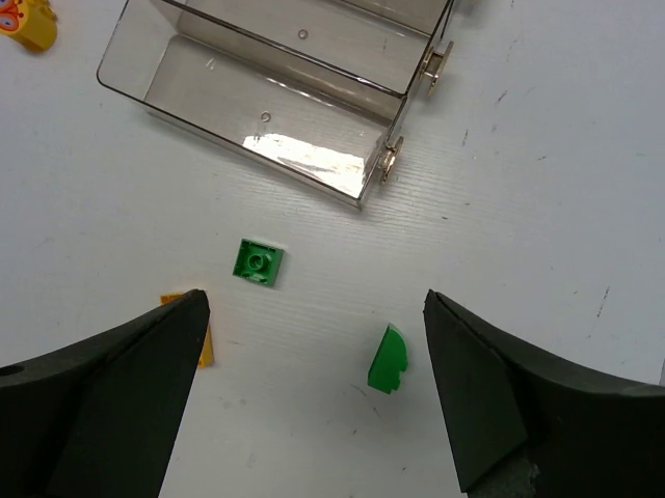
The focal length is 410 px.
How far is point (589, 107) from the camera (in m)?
0.33
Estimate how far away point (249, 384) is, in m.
0.35
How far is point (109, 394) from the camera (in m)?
0.09
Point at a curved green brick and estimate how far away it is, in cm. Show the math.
Pixel: (389, 362)
Edges: (378, 390), (402, 335)
Apparent size = √((402 - 378)² + (390 - 335)²) = 60 px
Actual size ≈ 4.7 cm
Depth = focal length · actual size / apparent size = 410 · 4.7 / 60 = 32.1 cm
